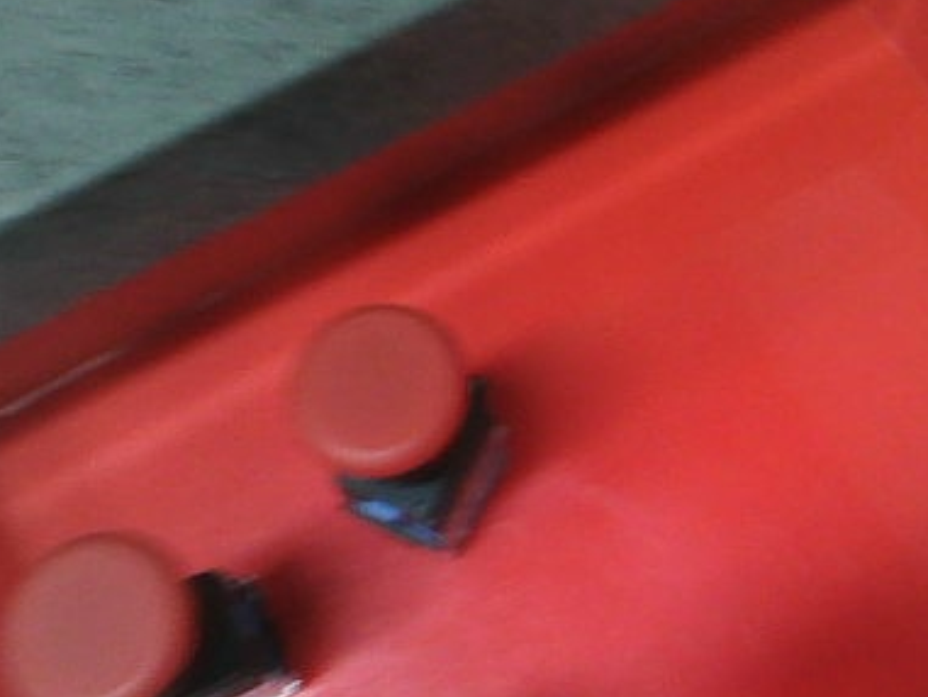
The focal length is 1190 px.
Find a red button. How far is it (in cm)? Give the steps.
Position in the image: (383, 386)
Endpoints: (298, 391), (466, 391)
Apparent span = 466 - 298 = 168 px
True span ≈ 3.6 cm
Distance from the camera = focal length · true span / apparent span = 1190 · 3.6 / 168 = 25.5 cm
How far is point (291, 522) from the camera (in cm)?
32.1
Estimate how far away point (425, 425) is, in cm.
25.1
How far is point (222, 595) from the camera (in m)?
0.274
